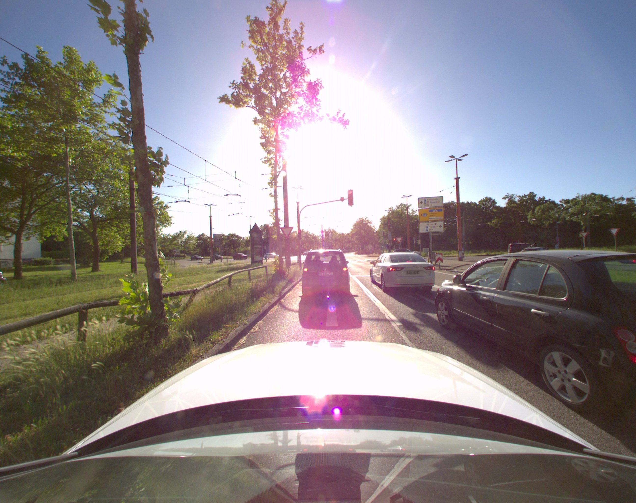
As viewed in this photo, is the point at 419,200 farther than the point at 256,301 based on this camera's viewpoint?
Yes

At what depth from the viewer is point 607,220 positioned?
49004 mm

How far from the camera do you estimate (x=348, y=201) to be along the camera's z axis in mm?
16963

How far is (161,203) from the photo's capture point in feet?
96.6

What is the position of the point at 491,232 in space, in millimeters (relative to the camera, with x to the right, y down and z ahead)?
(45360, -4592, 63940)

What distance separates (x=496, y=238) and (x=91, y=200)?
3055 inches

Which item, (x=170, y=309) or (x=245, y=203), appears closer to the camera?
(x=170, y=309)

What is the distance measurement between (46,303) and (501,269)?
37.9 ft

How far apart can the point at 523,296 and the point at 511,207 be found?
76.1 m

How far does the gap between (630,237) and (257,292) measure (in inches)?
3167

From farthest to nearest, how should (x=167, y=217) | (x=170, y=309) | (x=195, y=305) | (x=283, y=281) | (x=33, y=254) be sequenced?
(x=33, y=254) > (x=167, y=217) > (x=283, y=281) > (x=195, y=305) > (x=170, y=309)

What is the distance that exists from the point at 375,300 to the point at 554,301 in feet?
16.1

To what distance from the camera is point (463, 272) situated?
167 inches

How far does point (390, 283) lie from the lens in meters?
8.34

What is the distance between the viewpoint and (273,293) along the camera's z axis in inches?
315

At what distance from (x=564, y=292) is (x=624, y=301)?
40 centimetres

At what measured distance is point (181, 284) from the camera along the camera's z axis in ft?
39.0

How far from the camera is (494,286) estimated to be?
3413 millimetres

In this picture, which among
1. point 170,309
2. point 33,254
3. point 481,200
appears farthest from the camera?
point 481,200

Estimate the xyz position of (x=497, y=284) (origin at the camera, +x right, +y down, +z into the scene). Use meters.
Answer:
(2.46, 0.47, 3.35)

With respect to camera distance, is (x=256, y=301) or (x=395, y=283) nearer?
(x=256, y=301)

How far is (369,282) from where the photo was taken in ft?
37.6

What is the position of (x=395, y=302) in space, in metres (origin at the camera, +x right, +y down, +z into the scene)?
(2.18, 1.55, 7.12)
